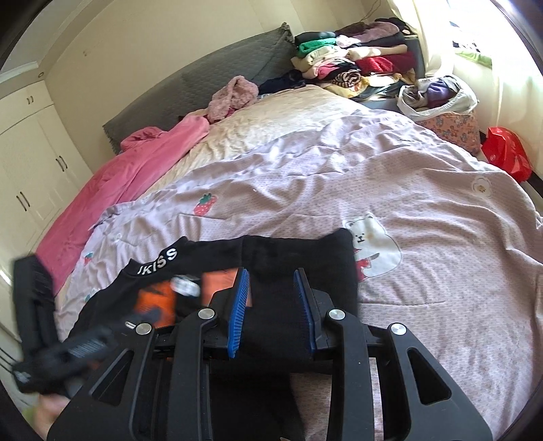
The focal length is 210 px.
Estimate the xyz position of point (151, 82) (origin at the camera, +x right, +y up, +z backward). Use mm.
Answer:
(-1241, 1476, -1560)

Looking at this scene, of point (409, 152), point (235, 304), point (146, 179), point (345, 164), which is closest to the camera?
point (235, 304)

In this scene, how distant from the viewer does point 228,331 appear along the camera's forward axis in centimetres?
7.2

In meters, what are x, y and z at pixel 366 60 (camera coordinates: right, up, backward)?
(0.664, 1.124, -0.995)

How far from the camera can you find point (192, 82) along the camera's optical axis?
1520 mm

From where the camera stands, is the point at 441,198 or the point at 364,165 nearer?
the point at 441,198

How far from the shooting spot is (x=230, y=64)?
1.44m

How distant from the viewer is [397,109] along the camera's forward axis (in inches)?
39.86

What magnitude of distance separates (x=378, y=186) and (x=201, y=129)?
1.04m

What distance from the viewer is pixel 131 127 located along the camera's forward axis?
5.425ft

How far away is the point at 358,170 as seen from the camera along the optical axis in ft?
0.94

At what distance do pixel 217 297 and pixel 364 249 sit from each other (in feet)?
0.58

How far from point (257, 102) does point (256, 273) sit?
141.1 cm

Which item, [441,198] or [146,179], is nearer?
[441,198]

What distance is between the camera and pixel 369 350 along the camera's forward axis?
64mm

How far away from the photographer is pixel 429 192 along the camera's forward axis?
0.22 metres

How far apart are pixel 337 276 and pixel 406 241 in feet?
0.30

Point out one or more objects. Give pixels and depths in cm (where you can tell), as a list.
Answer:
- grey headboard (203,78): 150.3 cm
- white bag (437,95)
- red bag (505,156)
- black sleeve (295,257): 23.6 cm
- cuff (342,242): 21.8 cm
- lilac bedspread (424,203): 21.4 cm
